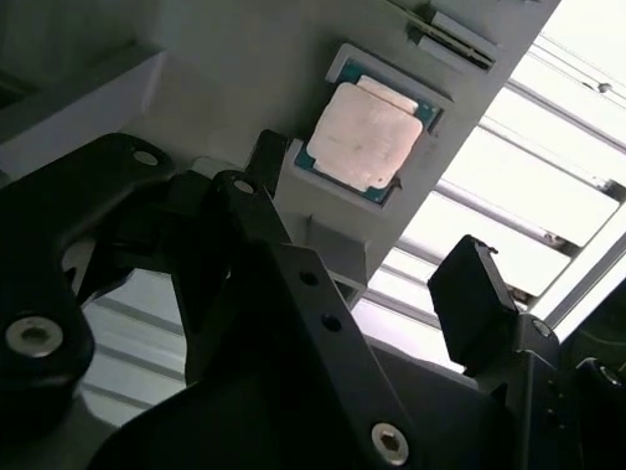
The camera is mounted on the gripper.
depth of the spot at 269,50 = 21.7 centimetres
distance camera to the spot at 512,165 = 24.5 centimetres
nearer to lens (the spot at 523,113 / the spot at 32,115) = The spot at 32,115
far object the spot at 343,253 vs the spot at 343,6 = The spot at 343,253
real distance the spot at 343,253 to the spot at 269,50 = 10.2 centimetres
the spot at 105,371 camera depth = 33.3 centimetres
